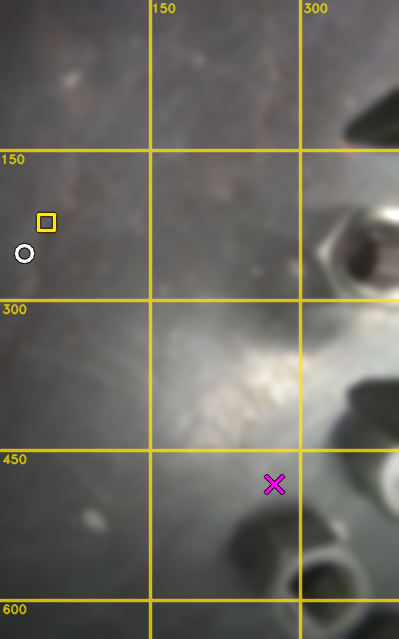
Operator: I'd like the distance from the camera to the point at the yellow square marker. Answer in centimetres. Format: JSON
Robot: {"estimate_cm": 10.1}
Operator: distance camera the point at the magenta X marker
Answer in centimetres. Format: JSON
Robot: {"estimate_cm": 12.8}
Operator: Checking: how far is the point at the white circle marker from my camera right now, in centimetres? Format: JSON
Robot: {"estimate_cm": 10.1}
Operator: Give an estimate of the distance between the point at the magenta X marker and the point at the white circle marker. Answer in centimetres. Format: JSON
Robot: {"estimate_cm": 8.4}
